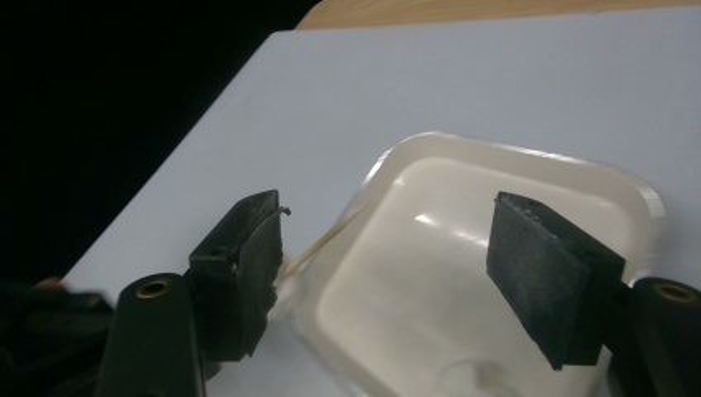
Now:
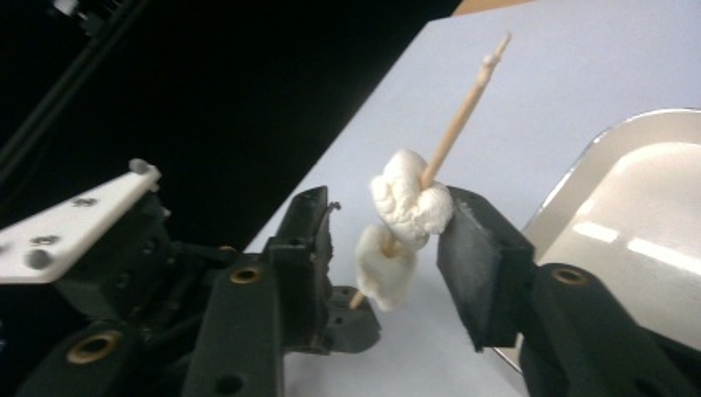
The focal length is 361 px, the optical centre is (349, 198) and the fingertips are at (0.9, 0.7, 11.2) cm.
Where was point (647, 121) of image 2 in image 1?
[418, 140]
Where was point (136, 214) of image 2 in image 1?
out of view
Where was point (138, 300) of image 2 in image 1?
out of view
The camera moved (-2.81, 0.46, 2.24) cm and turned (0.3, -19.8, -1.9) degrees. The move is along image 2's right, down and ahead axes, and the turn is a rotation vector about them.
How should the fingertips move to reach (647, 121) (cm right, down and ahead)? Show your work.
In image 1: (418, 140)
Lens distortion: small
With the camera's turn undone = (418, 140) rotated by (-0.3, 19.8, 1.9) degrees = (565, 139)
Shift in x = 565 - 647 = -82 px
Pixels from centre = 565 - 349 = 216 px
Depth = (focal length · move right - pixels from centre · move ahead) / shift = (361 · (-2.81) - 216 · 2.24) / (-82) = (-1014.41 - 483.84) / (-82) = -1498.25 / (-82) = 18.3 cm
Right of the camera ≈ 15.3 cm
Down from the camera ≈ -3.9 cm
From the fingertips = (right, down, depth) - fingertips = (15.3, -3.9, 18.3) - (0.9, 0.7, 11.2) = (14.4, -4.6, 7.1) cm
Between the fingers? no
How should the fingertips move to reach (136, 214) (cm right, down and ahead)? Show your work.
In image 1: out of view, so can't triangulate
Depth ≈ 16.2 cm
Right of the camera = (x - centre x) · depth / focal length = (136 - 349) · 16.2 / 361 = -9.6 cm
Down from the camera = (y - centre y) · depth / focal length = (214 - 198) · 16.2 / 361 = 0.7 cm
From the fingertips = (right, down, depth) - fingertips = (-9.6, 0.7, 16.2) - (0.9, 0.7, 11.2) = (-10.5, 0.0, 5.0) cm
Between the fingers? no
